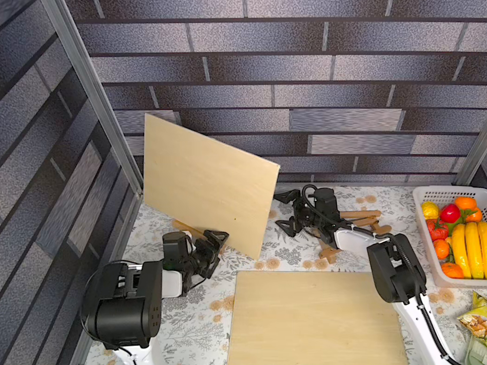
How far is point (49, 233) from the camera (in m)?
0.80
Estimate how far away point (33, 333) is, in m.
0.75
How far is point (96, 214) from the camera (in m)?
1.00
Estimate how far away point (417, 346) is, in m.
0.71
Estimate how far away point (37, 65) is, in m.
0.76
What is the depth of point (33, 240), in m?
0.74
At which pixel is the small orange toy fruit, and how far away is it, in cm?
(442, 247), 99.5 cm
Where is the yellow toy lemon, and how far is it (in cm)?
(431, 211), 106.5 cm
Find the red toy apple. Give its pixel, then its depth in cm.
(450, 213), 101.5 cm
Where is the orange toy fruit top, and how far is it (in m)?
(465, 203), 1.050 m
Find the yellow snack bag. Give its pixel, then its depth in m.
(485, 320), 0.856 m
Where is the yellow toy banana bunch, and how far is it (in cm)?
(474, 244), 95.4 cm
